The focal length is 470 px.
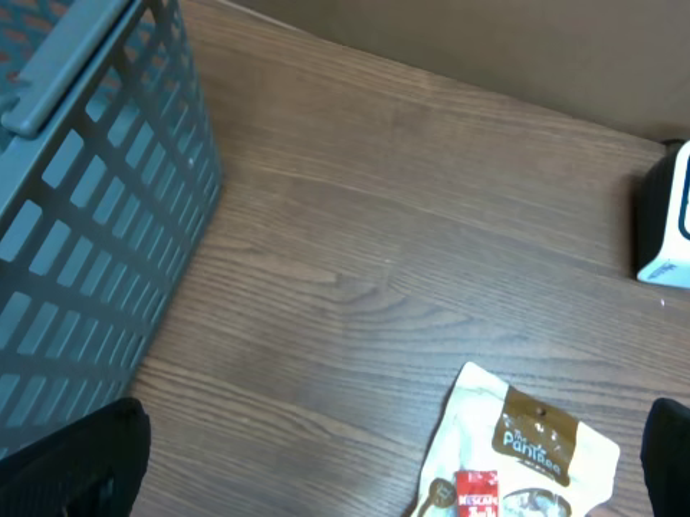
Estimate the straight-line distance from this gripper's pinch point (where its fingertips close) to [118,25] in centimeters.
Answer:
19.5

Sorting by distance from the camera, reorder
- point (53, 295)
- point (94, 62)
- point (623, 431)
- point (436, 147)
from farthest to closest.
1. point (436, 147)
2. point (623, 431)
3. point (53, 295)
4. point (94, 62)

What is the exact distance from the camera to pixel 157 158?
30.0cm

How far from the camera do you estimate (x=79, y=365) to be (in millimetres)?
290

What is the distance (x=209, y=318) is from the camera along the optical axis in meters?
0.430

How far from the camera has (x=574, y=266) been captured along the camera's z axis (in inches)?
17.28

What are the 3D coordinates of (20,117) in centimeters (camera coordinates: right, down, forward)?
(-11.2, -4.9, 17.3)

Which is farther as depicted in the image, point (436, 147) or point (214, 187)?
point (436, 147)

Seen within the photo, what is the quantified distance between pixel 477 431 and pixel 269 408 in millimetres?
177

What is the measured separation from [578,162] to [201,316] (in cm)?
40.7

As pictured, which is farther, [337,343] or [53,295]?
[337,343]

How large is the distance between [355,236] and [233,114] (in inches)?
7.24

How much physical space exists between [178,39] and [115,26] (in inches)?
3.45

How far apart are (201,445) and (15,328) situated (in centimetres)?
21.6

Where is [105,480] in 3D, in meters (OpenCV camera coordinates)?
(-0.042, 0.039, 0.085)

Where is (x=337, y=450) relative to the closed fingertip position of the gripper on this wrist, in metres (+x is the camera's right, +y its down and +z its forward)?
(-0.014, 0.128, 0.299)

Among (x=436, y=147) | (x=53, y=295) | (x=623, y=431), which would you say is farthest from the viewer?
(x=436, y=147)

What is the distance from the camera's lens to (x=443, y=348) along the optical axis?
1.371ft

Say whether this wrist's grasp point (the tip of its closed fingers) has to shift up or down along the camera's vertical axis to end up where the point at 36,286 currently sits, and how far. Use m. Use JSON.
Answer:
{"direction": "up", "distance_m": 0.021}

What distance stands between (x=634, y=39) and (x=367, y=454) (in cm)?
43.5

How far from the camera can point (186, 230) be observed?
0.381 m

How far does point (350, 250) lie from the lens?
0.447m

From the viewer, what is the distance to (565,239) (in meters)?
0.447

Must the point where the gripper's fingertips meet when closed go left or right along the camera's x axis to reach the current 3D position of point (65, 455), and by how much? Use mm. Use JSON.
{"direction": "left", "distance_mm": 50}

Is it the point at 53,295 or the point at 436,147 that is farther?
the point at 436,147

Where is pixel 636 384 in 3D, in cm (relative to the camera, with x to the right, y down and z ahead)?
(26.8, 11.6, 40.4)

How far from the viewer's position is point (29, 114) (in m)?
0.174
